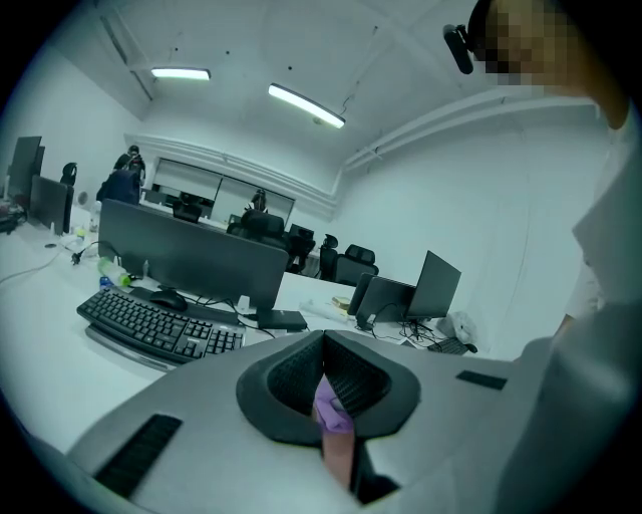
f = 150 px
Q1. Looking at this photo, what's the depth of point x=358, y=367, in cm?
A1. approximately 7.0 centimeters

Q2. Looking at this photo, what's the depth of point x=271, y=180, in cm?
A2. approximately 306.5 centimeters

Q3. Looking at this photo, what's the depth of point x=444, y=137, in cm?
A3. approximately 137.1 centimeters

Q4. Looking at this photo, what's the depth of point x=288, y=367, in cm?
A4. approximately 6.8 centimeters

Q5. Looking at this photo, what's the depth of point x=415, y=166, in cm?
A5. approximately 178.8 centimeters

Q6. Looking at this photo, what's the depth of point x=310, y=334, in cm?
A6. approximately 9.7 centimeters

